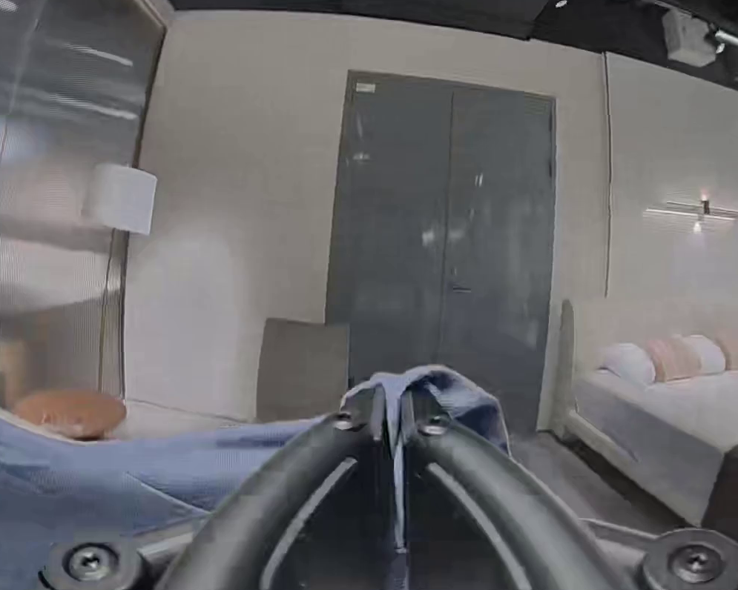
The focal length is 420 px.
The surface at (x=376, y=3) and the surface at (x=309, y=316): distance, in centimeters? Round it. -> 209 cm.
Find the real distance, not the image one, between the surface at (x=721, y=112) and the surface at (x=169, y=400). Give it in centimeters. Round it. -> 485 cm.
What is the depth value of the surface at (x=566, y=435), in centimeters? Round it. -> 251 cm.
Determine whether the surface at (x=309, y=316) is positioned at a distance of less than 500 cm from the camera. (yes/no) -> Yes.
